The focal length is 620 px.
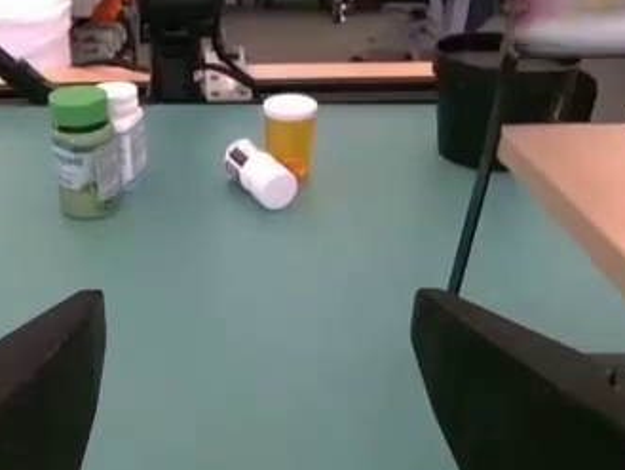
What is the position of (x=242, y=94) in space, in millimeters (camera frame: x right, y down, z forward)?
(-78, -153, 662)

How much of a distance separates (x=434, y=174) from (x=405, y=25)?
333.8 cm

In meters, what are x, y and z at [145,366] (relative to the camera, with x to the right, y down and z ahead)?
(-0.095, 0.074, 0.341)

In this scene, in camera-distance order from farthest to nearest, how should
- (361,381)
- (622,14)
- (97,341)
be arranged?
(361,381) → (622,14) → (97,341)

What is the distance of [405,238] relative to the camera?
474 mm

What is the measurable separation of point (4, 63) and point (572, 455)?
2.132 feet

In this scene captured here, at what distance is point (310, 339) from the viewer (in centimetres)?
37.4

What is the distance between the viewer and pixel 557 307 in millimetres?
424

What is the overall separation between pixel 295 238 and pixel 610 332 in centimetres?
20.4

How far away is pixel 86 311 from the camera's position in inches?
3.55

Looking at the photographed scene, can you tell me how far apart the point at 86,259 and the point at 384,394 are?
21.8cm

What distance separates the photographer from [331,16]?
3.944 m

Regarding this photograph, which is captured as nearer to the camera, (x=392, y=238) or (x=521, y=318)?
(x=521, y=318)

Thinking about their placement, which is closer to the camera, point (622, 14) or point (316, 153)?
point (622, 14)

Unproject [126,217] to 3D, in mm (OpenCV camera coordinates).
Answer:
(-145, -13, 462)

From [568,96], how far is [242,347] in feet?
1.211

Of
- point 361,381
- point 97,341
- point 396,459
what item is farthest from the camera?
point 361,381

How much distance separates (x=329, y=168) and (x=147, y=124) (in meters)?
0.195

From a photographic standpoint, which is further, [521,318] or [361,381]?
[521,318]

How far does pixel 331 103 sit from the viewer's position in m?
0.676

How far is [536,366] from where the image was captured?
0.081 metres

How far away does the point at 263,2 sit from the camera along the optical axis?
420.9 centimetres

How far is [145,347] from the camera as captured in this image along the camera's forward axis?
0.353m
